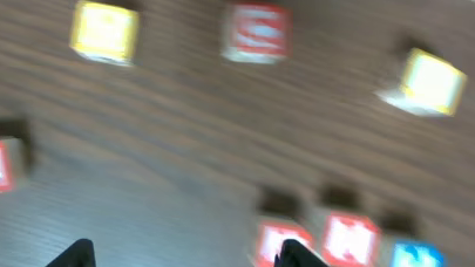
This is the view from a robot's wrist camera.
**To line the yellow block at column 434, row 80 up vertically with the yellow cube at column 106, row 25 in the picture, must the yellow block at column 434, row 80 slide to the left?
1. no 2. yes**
2

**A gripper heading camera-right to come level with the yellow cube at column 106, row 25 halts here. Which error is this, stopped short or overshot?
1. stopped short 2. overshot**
2

